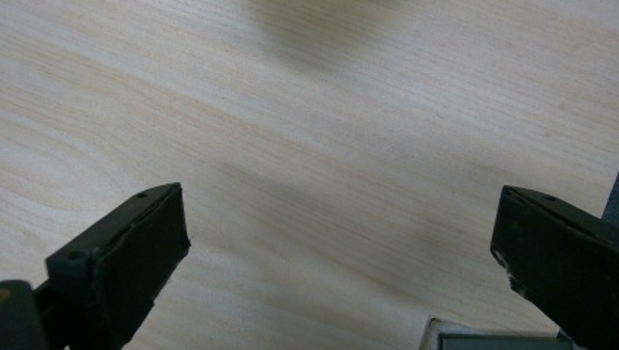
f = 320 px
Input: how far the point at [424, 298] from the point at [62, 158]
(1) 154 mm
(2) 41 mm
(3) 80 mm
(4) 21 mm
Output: 1
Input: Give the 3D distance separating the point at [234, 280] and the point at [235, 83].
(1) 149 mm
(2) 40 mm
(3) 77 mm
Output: 3
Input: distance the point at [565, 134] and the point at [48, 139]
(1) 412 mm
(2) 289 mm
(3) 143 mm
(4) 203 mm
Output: 4
